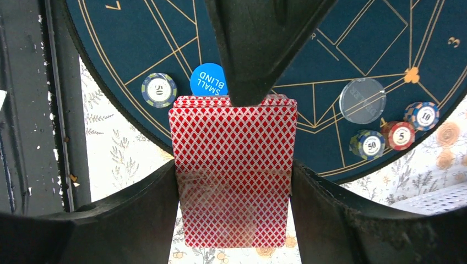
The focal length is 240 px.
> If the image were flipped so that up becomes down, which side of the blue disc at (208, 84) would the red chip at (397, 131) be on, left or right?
Right.
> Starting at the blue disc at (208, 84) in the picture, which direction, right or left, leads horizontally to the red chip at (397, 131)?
Right.
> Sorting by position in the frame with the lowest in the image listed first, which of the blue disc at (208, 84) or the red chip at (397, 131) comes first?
The red chip.
